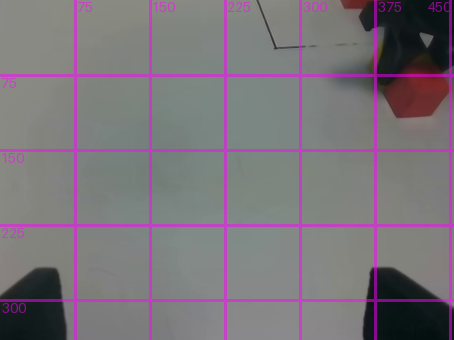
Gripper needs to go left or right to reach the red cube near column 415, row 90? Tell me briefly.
The red cube near column 415, row 90 is positioned to the gripper's right.
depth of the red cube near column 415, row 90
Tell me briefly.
The depth of the red cube near column 415, row 90 is 459 millimetres.
